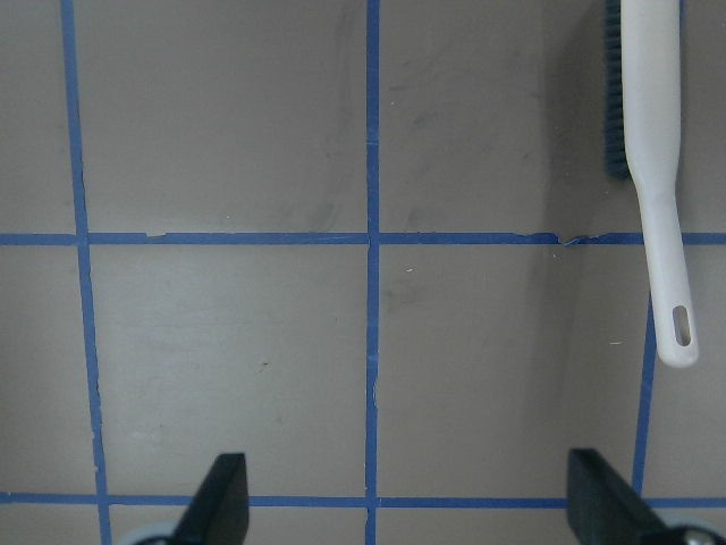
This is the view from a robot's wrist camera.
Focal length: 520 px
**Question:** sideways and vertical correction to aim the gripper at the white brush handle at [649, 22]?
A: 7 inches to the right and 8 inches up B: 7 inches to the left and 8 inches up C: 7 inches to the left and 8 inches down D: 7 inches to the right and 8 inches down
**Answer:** A

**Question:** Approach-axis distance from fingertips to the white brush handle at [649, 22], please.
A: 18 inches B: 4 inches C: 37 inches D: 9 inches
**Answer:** D

